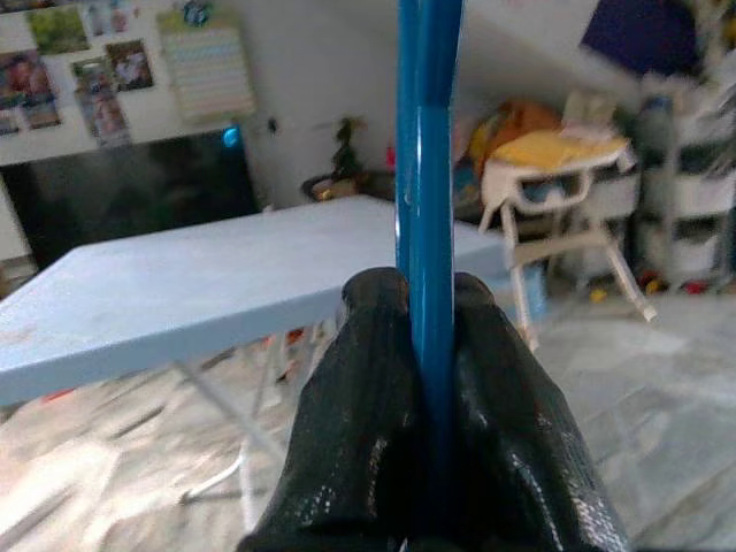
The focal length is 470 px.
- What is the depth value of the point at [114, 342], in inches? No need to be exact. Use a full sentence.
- Looking through the camera, the point at [114, 342] is about 21 in away.
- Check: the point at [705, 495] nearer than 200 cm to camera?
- yes
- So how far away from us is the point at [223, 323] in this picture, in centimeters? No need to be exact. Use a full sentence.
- From the lens, the point at [223, 323] is about 58 cm away.
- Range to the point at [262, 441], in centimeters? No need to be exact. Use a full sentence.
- The estimated depth of the point at [262, 441] from the camera is 83 cm.
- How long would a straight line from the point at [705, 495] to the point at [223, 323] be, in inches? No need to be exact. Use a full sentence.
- The 3D distance between the point at [705, 495] and the point at [223, 323] comes to 44 in.
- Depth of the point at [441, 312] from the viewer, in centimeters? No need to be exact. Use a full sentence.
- The point at [441, 312] appears at a camera distance of 7 cm.
